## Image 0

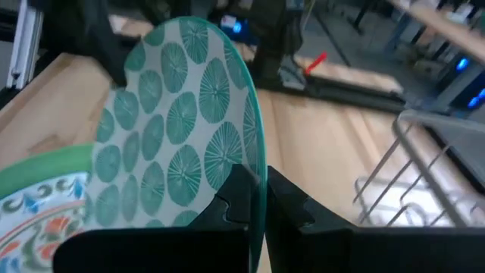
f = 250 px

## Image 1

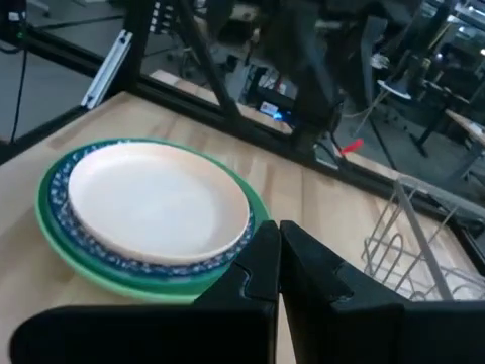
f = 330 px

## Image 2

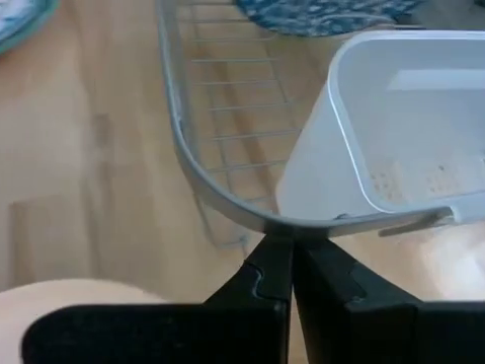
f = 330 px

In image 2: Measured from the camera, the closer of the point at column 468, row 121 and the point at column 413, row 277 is the point at column 468, row 121.
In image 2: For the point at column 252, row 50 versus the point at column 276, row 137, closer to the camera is the point at column 276, row 137.
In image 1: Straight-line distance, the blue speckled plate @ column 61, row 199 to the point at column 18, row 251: 6 cm.
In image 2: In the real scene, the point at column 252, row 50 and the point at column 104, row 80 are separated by 14 cm, point to point.
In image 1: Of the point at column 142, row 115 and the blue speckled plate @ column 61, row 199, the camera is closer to the blue speckled plate @ column 61, row 199.
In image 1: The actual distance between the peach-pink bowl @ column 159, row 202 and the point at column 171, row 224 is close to 3 cm.
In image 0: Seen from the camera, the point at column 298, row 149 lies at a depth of 39 cm.
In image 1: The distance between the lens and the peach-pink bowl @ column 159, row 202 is 34 cm.
